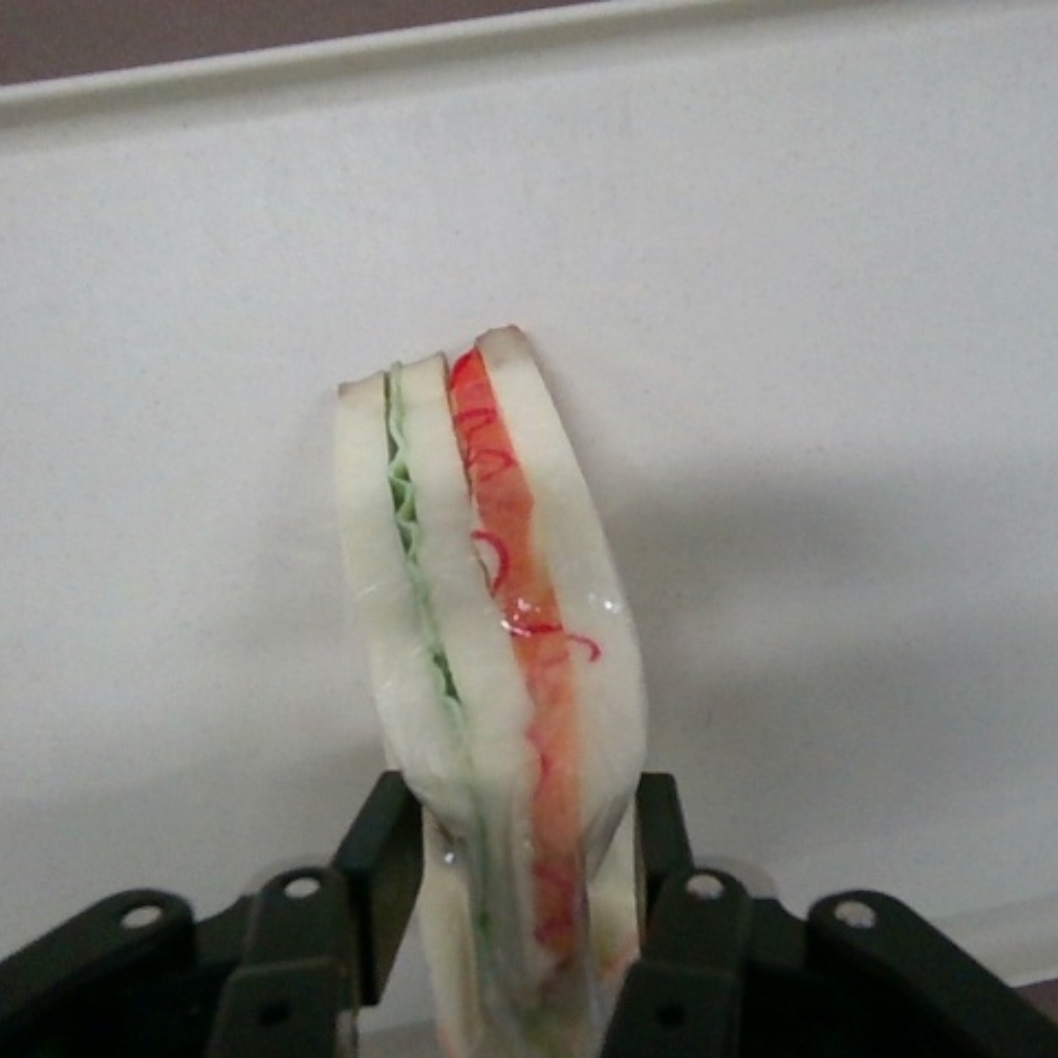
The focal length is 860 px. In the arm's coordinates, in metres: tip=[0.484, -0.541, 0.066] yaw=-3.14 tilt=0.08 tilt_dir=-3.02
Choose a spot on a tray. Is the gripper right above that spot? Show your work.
Tray: at (876, 281)
Going straight down, the gripper lands at: (531, 814)
Gap right in the picture ≈ 0.089 m
Gap up in the picture ≈ 0.107 m
Picture right, in the arm's axes = (cos(yaw), sin(yaw)) = (cos(-3.14), sin(-3.14)) = (-1.000, -0.002)
Picture up, in the arm's axes = (-sin(yaw), cos(yaw)) = (0.002, -1.000)
Move = gap right × picture right + gap up × picture up = 0.089 × (-1.000, -0.002) + 0.107 × (0.002, -1.000) = (-0.089, -0.107) m
New position = tip + move = (0.484, -0.541) + (-0.089, -0.107) = (0.395, -0.648) m
Distance to move = √((-0.089)² + (-0.107)²) = 0.139 m
Lined up (within 0.02 m)? 0.139 ≥ 0.02, so no
